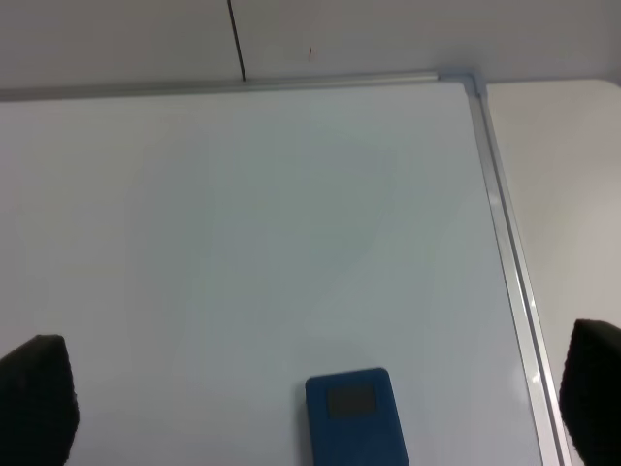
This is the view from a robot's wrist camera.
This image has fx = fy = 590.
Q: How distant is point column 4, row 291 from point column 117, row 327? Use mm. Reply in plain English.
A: Going straight from point column 117, row 327 to point column 4, row 291 covers 94 millimeters.
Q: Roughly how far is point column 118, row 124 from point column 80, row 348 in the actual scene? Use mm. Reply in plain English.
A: The straight-line distance between point column 118, row 124 and point column 80, row 348 is 219 millimeters.
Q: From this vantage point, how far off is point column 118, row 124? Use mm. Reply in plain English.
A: The z-distance from the camera to point column 118, row 124 is 544 millimeters.
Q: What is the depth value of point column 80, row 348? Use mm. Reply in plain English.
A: Measured from the camera, point column 80, row 348 is 422 millimeters away.
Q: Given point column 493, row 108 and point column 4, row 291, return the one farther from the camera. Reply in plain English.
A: Of the pair point column 493, row 108 and point column 4, row 291, the one farther out is point column 493, row 108.
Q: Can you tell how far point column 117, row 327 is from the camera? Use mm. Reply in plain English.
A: The range from the camera to point column 117, row 327 is 431 millimeters.
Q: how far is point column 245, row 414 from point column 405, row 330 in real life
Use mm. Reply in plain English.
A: As the crow flies, point column 405, row 330 to point column 245, row 414 is 126 millimeters.
